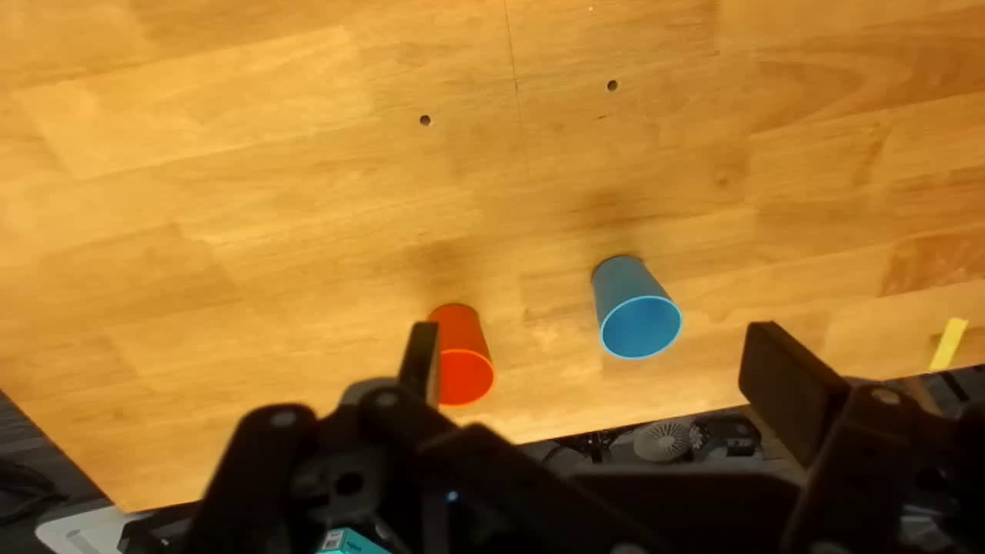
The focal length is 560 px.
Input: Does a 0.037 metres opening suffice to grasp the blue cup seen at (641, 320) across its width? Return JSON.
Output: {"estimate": false}
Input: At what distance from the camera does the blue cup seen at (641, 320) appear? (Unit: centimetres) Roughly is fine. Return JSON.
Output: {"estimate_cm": 58}
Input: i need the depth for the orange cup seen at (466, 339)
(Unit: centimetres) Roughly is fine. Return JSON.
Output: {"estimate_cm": 54}
